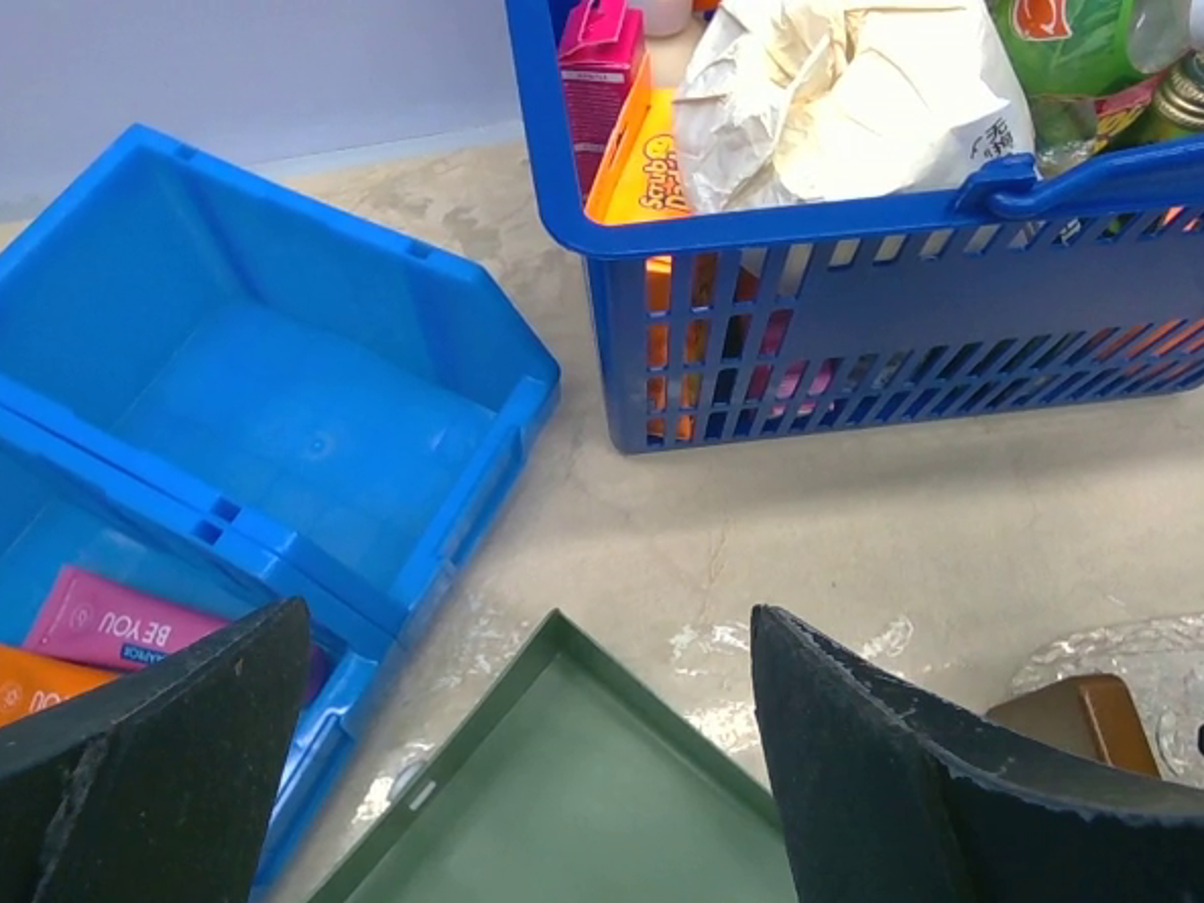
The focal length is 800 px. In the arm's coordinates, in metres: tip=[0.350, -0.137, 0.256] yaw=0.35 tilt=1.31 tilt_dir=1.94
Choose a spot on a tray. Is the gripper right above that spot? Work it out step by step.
Tray: pixel (578, 834)
Going straight down, the gripper lands at: (569, 784)
Error right in the image: about 0.004 m
Error up in the image: about -0.021 m
Image right, in the arm's axes = (cos(yaw), sin(yaw)) = (cos(0.35), sin(0.35)) = (0.939, 0.343)
Image up, in the arm's axes = (-sin(yaw), cos(yaw)) = (-0.343, 0.939)
Move = error right * image right + error up * image up = 0.004 * (0.939, 0.343) + (-0.021) * (-0.343, 0.939) = (0.011, -0.018) m
Goal = tip + move = (0.350, -0.137) + (0.011, -0.018) = (0.361, -0.155) m
Distance to move = sqrt(0.011^2 + (-0.018)^2) = 0.021 m
Lined up (within 0.02 m)? 0.021 >= 0.02, so no
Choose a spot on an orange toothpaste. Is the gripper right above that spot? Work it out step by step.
Orange toothpaste: pixel (13, 682)
Going straight down, the gripper lands at: (569, 784)
Error right in the image: about -0.261 m
Error up in the image: about 0.043 m
Image right, in the arm's axes = (cos(yaw), sin(yaw)) = (cos(0.35), sin(0.35)) = (0.939, 0.343)
Image up, in the arm's axes = (-sin(yaw), cos(yaw)) = (-0.343, 0.939)
Move = error right * image right + error up * image up = -0.261 * (0.939, 0.343) + 0.043 * (-0.343, 0.939) = (-0.260, -0.049) m
Goal = tip + move = (0.350, -0.137) + (-0.260, -0.049) = (0.090, -0.186) m
Distance to move = sqrt((-0.260)^2 + (-0.049)^2) = 0.265 m
Lined up (within 0.02 m)? 0.265 >= 0.02, so no
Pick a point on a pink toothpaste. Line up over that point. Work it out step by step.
Pink toothpaste: pixel (94, 621)
Going straight down, the gripper lands at: (569, 784)
Error right in the image: about -0.229 m
Error up in the image: about 0.072 m
Image right, in the arm's axes = (cos(yaw), sin(yaw)) = (cos(0.35), sin(0.35)) = (0.939, 0.343)
Image up, in the arm's axes = (-sin(yaw), cos(yaw)) = (-0.343, 0.939)
Move = error right * image right + error up * image up = -0.229 * (0.939, 0.343) + 0.072 * (-0.343, 0.939) = (-0.240, -0.011) m
Goal = tip + move = (0.350, -0.137) + (-0.240, -0.011) = (0.110, -0.148) m
Distance to move = sqrt((-0.240)^2 + (-0.011)^2) = 0.240 m
Lined up already (within 0.02 m)? 0.240 >= 0.02, so no
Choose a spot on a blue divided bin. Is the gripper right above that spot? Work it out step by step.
Blue divided bin: pixel (324, 381)
Going straight down, the gripper lands at: (569, 784)
Error right in the image: about -0.140 m
Error up in the image: about 0.217 m
Image right, in the arm's axes = (cos(yaw), sin(yaw)) = (cos(0.35), sin(0.35)) = (0.939, 0.343)
Image up, in the arm's axes = (-sin(yaw), cos(yaw)) = (-0.343, 0.939)
Move = error right * image right + error up * image up = -0.140 * (0.939, 0.343) + 0.217 * (-0.343, 0.939) = (-0.206, 0.156) m
Goal = tip + move = (0.350, -0.137) + (-0.206, 0.156) = (0.144, 0.019) m
Distance to move = sqrt((-0.206)^2 + 0.156^2) = 0.258 m
Lined up (within 0.02 m)? 0.258 >= 0.02, so no
